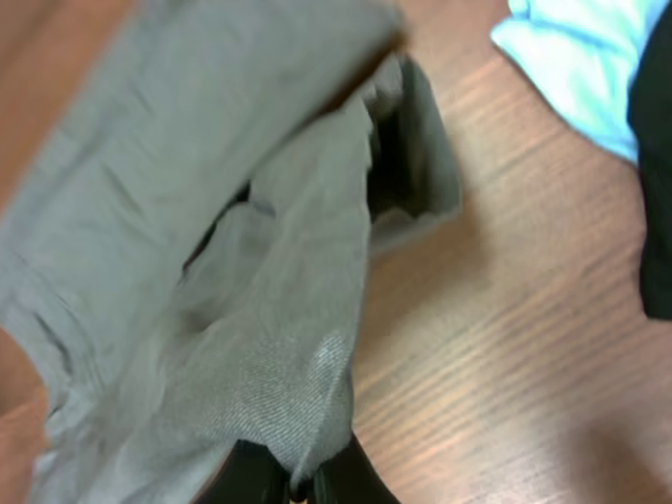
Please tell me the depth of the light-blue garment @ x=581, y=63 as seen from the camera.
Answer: The depth is 32.4 centimeters.
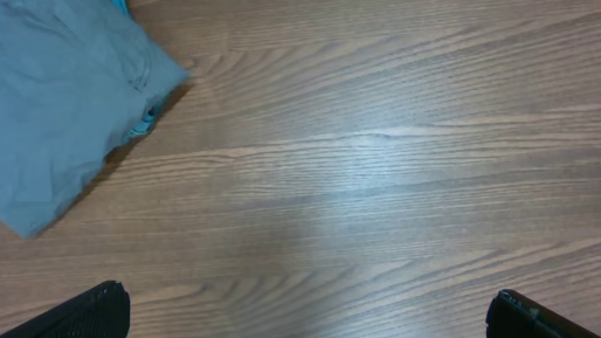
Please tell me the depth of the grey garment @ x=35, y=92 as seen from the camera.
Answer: The depth is 40.4 centimeters.
